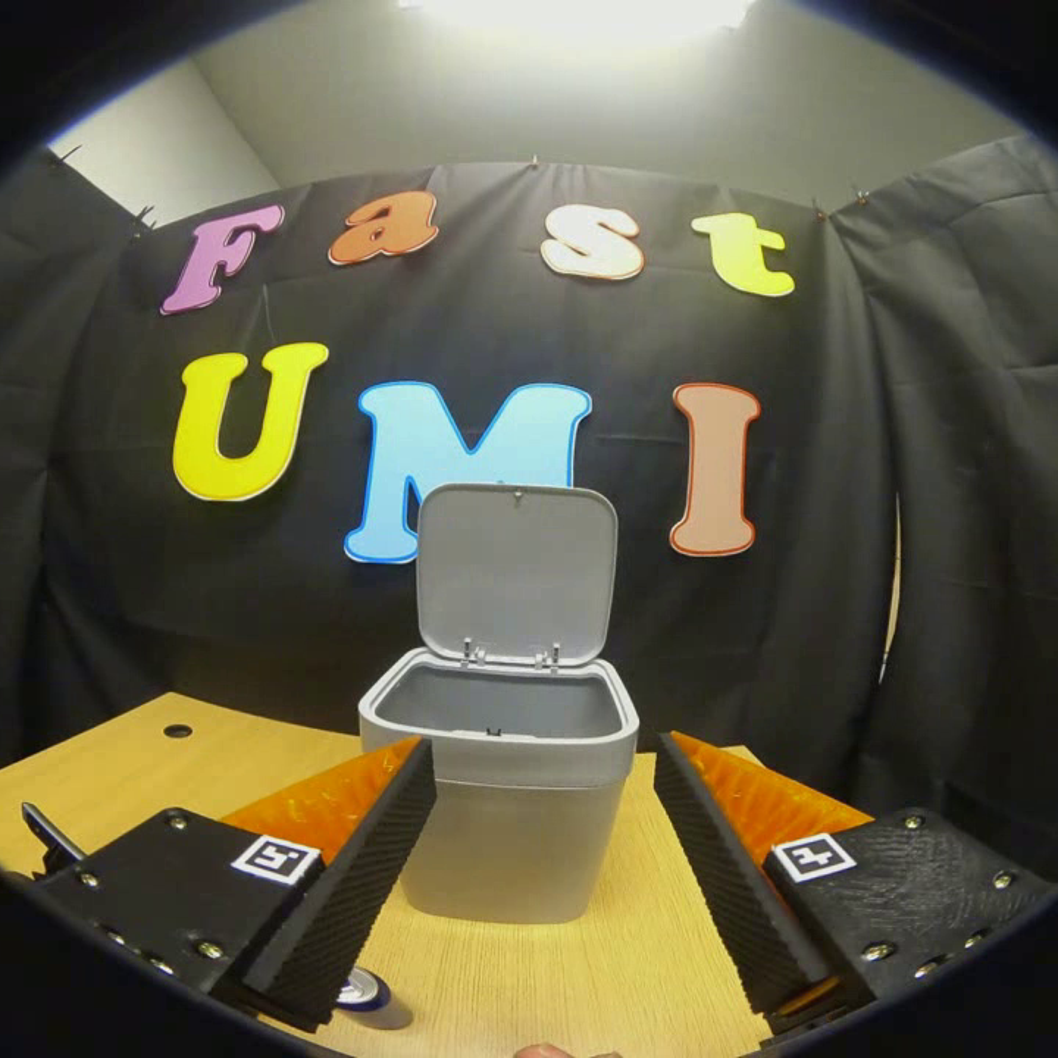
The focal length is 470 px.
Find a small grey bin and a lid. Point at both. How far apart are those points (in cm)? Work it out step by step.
Small grey bin: at (504, 688), depth ~ 44.5 cm
Lid: at (517, 541), depth ~ 43.1 cm
Gap across the image ~ 16.7 cm
Depth gap = 44.5 - 43.1 = 1.4 cm
Straight-line distance = sqrt(gap across the image**2 + depth gap**2) = sqrt(16.7**2 + 1.4**2) = 16.8 cm
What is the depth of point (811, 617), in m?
0.69
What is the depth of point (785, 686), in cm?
70.9
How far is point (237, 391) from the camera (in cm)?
64.4
